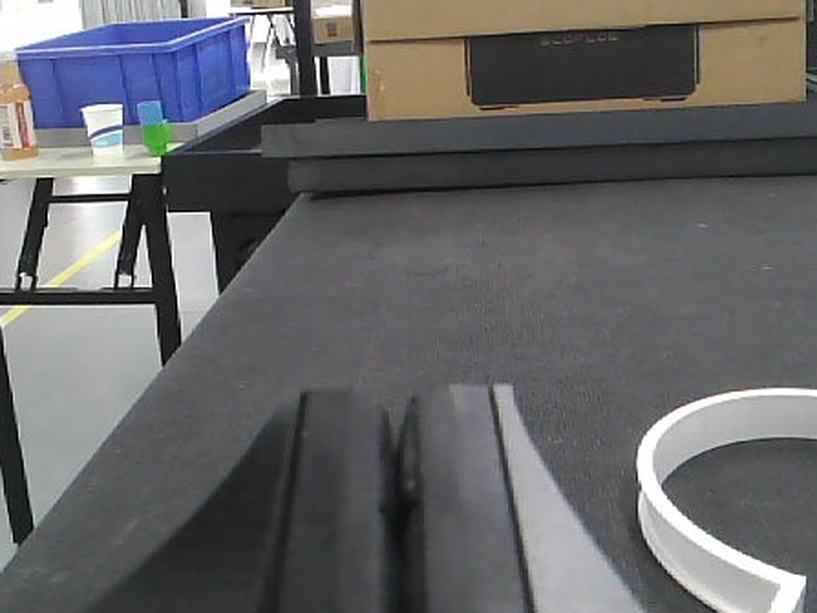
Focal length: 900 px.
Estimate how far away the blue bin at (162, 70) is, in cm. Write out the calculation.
Real span ≈ 47.1 cm
Endpoints: (24, 80), (247, 65)
Apparent span = √((247 − 24)² + (80 − 65)²) = 224 px
Distance = focal length × real span / apparent span = 900 × 47.1 / 224 = 189.2 cm
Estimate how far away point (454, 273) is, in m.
0.752
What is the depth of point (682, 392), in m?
0.515
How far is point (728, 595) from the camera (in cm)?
33.0
